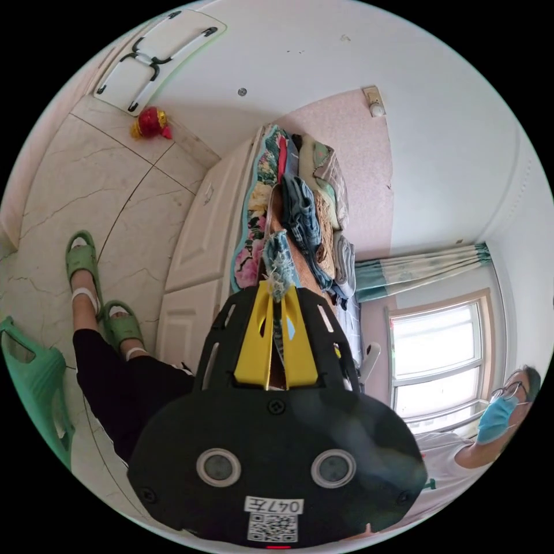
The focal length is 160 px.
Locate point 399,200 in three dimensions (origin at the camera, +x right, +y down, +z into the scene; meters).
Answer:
(1.637, -1.104, 1.673)

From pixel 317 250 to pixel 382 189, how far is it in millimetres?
1675

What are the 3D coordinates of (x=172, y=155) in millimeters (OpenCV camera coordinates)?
(-962, -1141, 1002)

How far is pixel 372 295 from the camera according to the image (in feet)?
10.788

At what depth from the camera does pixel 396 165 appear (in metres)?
1.213

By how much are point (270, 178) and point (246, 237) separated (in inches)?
15.49

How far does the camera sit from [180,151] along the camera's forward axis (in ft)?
3.469

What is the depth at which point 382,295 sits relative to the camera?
3159 millimetres

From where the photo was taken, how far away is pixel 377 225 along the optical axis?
226.0 centimetres

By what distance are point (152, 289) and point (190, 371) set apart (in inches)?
26.38

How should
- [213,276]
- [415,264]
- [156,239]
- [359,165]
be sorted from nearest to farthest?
[213,276], [156,239], [359,165], [415,264]

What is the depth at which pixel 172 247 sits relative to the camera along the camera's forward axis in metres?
1.039

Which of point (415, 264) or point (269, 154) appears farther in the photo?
point (415, 264)

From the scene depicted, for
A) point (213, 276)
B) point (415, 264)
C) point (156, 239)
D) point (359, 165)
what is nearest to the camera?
point (213, 276)

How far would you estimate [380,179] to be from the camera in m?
1.447

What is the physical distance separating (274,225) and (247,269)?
22.5cm

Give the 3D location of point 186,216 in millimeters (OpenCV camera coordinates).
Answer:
(-762, -541, 1145)

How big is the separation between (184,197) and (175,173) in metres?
0.254

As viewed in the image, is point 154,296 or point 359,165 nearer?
point 154,296

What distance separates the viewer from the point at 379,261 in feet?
10.423

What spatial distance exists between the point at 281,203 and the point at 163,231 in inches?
35.59

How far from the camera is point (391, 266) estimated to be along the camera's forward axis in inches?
118.76

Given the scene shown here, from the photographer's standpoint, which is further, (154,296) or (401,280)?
(401,280)
